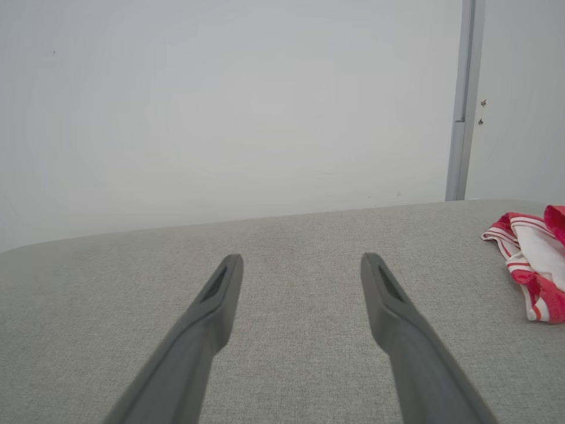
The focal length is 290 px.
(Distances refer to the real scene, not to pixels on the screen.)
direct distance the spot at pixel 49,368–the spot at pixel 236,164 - 0.472m.
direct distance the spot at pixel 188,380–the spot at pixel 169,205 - 0.699m.
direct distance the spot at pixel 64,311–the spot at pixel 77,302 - 0.017m.
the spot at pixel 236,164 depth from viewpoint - 0.656m.
